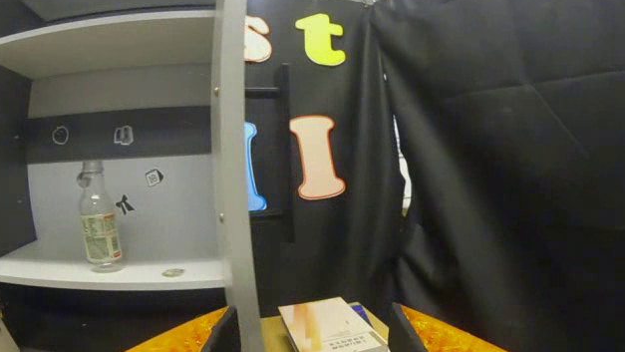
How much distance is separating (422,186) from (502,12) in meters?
0.713

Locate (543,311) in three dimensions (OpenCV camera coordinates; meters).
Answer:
(0.609, 0.405, 0.599)

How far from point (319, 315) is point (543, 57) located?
915mm

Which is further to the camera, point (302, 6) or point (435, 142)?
point (302, 6)

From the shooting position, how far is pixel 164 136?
2.000ft

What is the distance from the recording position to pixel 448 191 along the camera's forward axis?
37.01 inches

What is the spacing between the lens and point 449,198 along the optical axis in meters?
0.935

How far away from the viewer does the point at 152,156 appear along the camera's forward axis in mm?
598

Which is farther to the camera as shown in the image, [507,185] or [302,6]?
[302,6]

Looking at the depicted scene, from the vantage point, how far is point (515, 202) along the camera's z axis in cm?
71.5

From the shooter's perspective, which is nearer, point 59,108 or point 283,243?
point 59,108

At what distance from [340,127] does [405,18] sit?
0.570 metres

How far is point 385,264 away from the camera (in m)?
1.136

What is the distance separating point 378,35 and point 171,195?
3.683 feet

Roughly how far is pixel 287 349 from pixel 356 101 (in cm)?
99.8

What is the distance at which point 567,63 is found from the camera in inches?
20.75

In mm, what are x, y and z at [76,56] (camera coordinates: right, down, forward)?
(-429, -246, 418)

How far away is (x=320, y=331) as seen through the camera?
61.3 cm

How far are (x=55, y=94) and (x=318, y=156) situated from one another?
0.823m

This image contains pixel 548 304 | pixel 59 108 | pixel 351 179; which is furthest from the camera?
pixel 351 179

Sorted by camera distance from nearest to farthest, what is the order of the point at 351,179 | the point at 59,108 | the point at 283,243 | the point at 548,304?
the point at 59,108, the point at 548,304, the point at 283,243, the point at 351,179

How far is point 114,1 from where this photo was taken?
47.7 centimetres

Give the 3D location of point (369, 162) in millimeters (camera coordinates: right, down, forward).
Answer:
(210, -58, 1152)
